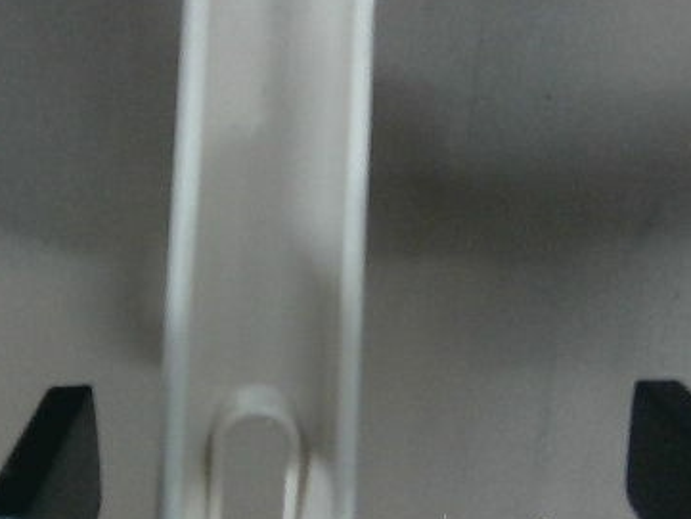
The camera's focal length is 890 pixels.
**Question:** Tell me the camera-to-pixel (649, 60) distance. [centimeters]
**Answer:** ~21.8 centimeters

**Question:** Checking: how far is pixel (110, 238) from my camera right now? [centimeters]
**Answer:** ~21.0 centimeters

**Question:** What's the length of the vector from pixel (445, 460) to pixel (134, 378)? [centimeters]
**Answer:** ~8.1 centimeters

